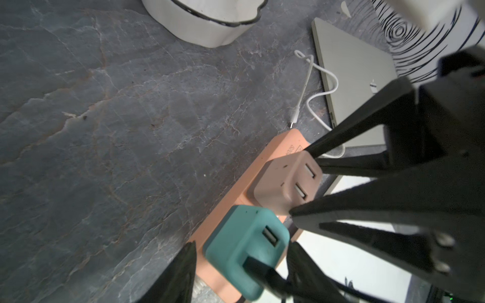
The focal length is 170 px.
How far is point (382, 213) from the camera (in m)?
0.07
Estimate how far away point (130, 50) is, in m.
0.15
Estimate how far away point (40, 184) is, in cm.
10.9
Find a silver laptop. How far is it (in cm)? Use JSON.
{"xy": [361, 65], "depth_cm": 33.7}
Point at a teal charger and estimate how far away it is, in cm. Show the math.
Location: (250, 232)
Opposite edges: (218, 224), (274, 266)
Size in the image = sqrt((274 - 218)**2 + (266 - 224)**2) = 70 px
Actual size ~ 4.1 cm
Distance = focal length * actual size / size in the image = 170 * 4.1 / 70 = 10.0 cm
